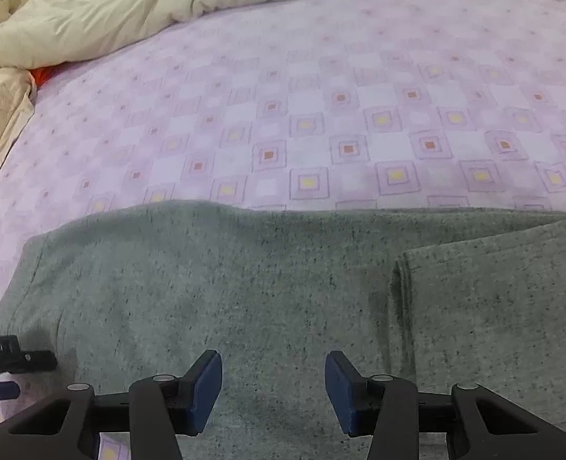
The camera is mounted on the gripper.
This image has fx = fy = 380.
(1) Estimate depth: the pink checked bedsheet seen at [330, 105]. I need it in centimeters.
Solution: 38.5 cm
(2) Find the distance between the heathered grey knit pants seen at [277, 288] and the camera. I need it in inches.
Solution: 9.8 in
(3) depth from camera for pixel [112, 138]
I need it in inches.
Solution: 17.7 in
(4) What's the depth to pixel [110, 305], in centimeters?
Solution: 26.4 cm
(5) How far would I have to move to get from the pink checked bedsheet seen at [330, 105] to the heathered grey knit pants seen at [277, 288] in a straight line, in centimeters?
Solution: 22.3 cm
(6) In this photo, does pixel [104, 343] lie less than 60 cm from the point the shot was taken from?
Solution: yes
